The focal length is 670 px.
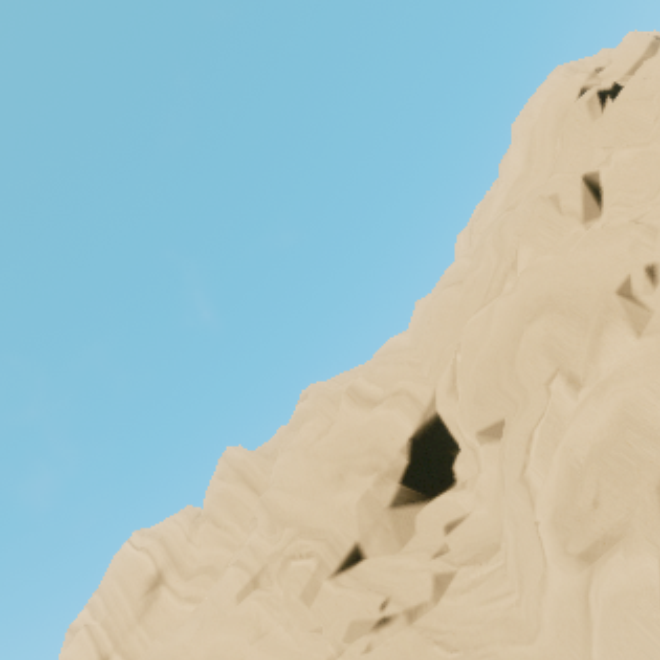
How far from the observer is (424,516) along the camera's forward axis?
17564mm

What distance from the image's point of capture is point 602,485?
11020 millimetres

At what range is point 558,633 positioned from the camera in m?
12.1

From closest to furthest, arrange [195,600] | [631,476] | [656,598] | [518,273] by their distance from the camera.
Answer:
[656,598] → [631,476] → [518,273] → [195,600]

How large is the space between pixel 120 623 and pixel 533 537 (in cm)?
1765

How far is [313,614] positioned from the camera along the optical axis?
17226 millimetres

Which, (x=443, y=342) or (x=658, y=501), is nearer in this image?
(x=658, y=501)

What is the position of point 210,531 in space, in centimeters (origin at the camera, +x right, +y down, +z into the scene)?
(-457, 784, 2568)

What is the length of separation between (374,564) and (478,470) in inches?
148

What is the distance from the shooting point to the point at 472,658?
1362 centimetres

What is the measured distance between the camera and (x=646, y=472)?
1052cm

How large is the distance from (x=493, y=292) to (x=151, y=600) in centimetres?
1738

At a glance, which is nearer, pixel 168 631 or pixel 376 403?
pixel 376 403

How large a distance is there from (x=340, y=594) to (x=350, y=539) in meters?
1.55

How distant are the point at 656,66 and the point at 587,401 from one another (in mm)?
10398

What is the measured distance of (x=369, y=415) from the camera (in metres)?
19.8

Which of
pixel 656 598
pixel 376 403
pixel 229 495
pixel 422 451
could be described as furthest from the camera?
pixel 229 495

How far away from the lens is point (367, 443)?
19028 millimetres

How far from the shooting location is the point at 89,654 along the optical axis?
78.0ft

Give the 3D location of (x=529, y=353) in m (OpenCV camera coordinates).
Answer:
(4.16, 0.53, 13.80)

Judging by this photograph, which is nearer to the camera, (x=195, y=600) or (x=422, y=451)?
(x=422, y=451)

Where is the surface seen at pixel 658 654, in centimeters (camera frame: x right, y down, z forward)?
(493, 489, 961)

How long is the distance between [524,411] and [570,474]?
8.14 ft
